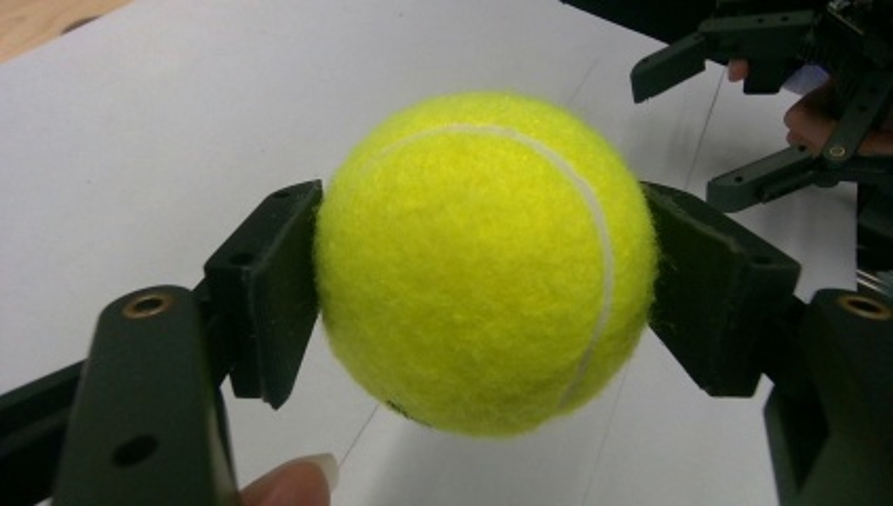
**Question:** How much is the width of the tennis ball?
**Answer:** 2.6 in

